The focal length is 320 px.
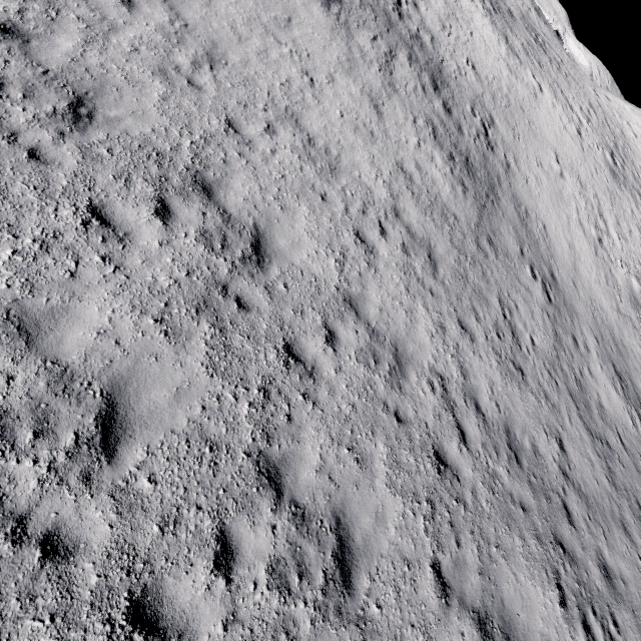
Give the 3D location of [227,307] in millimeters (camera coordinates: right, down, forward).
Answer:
(-1726, -233, 5973)

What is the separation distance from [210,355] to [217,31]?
363 inches

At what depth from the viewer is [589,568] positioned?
8.12 m

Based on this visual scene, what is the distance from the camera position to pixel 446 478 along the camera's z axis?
6965 millimetres

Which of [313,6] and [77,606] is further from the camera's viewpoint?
[313,6]

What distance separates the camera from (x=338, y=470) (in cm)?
578

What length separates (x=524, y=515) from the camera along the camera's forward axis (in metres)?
7.70

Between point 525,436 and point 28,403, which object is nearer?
point 28,403

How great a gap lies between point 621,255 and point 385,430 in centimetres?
2404

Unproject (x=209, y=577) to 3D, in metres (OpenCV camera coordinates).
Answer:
(-1.47, 3.42, 4.27)

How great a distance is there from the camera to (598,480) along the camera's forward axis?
1010cm

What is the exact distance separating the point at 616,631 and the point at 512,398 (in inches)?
222

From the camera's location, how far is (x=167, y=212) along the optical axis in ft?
20.1

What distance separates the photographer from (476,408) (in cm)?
846

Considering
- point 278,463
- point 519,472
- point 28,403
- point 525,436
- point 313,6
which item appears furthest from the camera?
point 313,6

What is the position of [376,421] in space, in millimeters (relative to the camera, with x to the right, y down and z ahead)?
(1150, 2083, 6633)

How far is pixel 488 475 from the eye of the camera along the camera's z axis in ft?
25.1

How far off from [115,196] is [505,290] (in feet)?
39.9

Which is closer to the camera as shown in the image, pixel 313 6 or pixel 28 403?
pixel 28 403

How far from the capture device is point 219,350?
5574 mm

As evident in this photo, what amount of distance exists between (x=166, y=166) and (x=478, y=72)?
20.2 meters

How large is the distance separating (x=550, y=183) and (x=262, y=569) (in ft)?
75.5

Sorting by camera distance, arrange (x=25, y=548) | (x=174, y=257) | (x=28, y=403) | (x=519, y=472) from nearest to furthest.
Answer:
(x=25, y=548) → (x=28, y=403) → (x=174, y=257) → (x=519, y=472)
